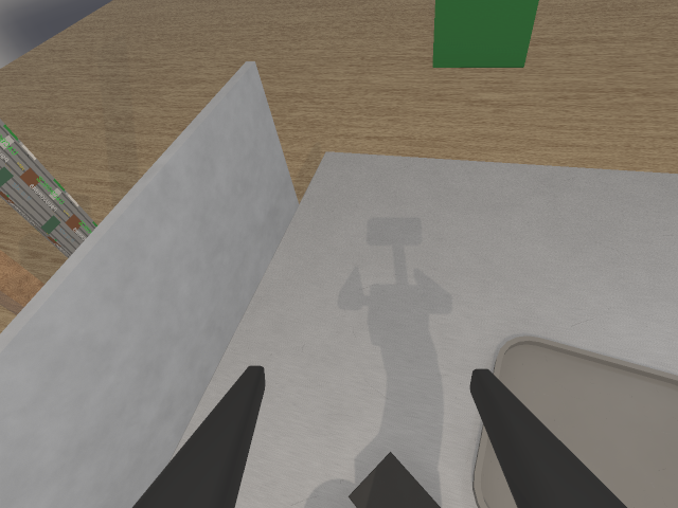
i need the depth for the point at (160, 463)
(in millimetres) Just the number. 630
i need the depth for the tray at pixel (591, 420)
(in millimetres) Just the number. 432
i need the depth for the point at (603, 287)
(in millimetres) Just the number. 536
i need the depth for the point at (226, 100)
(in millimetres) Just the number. 662
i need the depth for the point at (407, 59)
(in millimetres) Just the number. 2600
